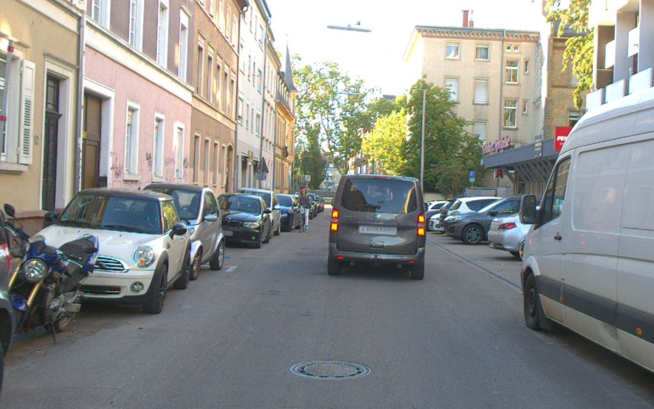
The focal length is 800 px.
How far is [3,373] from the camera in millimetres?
5243

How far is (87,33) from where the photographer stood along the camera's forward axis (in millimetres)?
18176

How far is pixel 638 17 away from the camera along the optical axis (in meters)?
43.3

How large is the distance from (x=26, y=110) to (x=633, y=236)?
462 inches

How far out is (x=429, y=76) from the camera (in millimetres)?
66877

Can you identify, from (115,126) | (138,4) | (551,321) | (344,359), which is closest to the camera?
(344,359)

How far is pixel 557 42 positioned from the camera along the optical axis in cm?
6363

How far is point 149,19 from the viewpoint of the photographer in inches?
932

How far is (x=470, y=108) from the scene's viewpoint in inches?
2633

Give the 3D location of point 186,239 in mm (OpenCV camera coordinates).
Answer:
(-2074, 490, 11911)

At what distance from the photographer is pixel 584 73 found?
58665mm

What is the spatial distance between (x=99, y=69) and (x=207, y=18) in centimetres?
1429

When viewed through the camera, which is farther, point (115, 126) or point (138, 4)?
point (138, 4)

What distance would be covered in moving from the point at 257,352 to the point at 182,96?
22.1 metres

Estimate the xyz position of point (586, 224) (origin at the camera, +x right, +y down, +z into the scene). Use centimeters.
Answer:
(262, 19, 788)

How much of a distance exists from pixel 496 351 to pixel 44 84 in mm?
11279

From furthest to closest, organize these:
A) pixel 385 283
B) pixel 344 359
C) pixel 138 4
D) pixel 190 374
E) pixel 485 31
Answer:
pixel 485 31 → pixel 138 4 → pixel 385 283 → pixel 344 359 → pixel 190 374

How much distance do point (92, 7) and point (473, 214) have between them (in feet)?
49.1

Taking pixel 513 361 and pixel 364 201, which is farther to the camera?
pixel 364 201

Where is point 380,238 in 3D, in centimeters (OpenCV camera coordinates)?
(98, 59, 1439)

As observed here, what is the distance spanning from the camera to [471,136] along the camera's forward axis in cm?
6250

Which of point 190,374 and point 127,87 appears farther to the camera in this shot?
point 127,87

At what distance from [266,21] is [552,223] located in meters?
47.3
